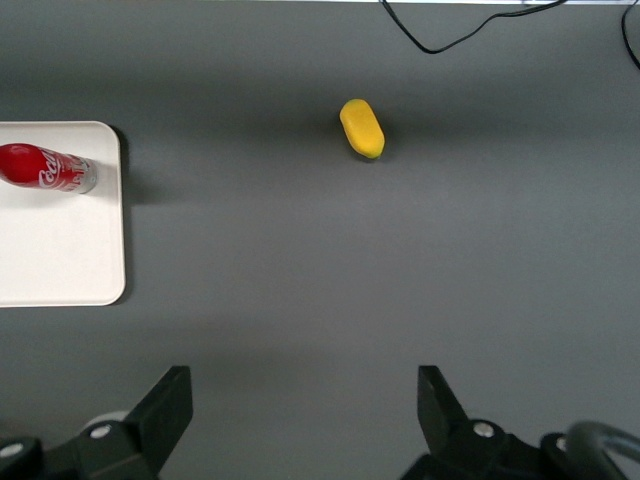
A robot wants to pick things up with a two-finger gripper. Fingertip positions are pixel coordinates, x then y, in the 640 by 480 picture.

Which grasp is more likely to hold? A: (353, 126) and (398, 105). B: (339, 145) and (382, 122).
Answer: B

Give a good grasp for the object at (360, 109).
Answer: [[338, 146], [381, 115]]

